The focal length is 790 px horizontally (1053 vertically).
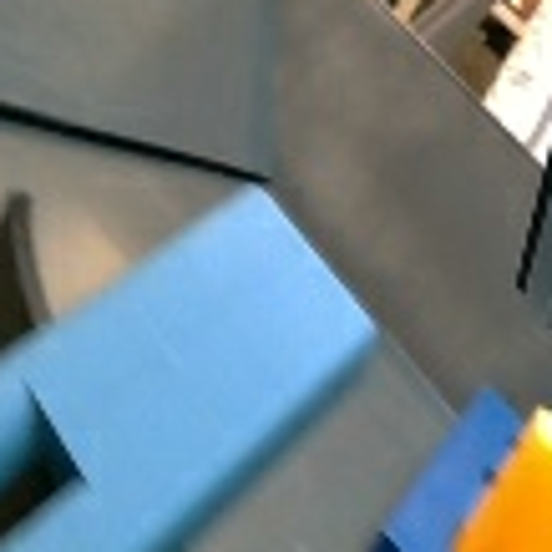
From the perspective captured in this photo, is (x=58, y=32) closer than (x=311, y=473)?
No

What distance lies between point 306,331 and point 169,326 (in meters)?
0.034

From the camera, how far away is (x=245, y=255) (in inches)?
8.18

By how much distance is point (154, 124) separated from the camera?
0.531 m

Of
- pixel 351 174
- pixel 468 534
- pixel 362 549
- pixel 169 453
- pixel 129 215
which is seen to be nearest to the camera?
pixel 169 453

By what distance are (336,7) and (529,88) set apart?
16.8cm

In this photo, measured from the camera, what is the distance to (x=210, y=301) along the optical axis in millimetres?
198

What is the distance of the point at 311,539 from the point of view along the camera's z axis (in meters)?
0.352

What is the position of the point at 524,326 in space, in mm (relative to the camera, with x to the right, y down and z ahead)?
(182, 28, 570)

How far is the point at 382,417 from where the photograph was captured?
19.45 inches

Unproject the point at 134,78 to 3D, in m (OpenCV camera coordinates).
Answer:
(-0.091, -0.097, 0.516)

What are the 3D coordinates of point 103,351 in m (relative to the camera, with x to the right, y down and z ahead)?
(-0.040, 0.013, 0.187)

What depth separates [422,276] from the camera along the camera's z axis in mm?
601

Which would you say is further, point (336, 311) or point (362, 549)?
point (362, 549)

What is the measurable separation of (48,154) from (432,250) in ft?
0.971

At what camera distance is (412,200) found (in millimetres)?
614

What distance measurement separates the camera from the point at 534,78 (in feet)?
2.082

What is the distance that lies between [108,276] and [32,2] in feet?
0.452

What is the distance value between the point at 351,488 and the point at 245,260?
22.2 cm

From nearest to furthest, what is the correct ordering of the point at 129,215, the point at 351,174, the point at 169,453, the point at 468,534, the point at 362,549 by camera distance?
the point at 169,453 < the point at 468,534 < the point at 362,549 < the point at 129,215 < the point at 351,174

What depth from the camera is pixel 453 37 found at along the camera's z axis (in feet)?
4.948

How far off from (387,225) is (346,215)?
0.034 metres
